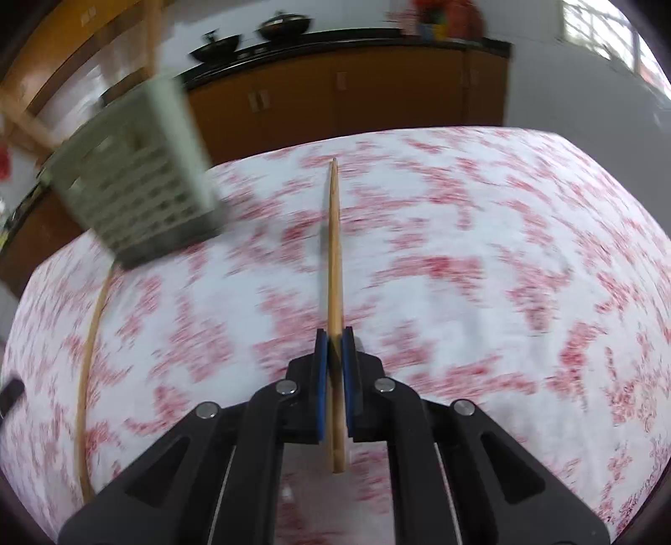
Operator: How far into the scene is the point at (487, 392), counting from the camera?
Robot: 10.2 cm
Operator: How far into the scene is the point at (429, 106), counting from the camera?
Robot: 118.1 cm
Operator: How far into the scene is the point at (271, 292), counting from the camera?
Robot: 16.0 cm
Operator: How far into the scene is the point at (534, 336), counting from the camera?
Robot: 11.3 cm
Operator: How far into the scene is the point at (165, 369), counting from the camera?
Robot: 13.0 cm
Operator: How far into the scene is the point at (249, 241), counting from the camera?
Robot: 19.4 cm
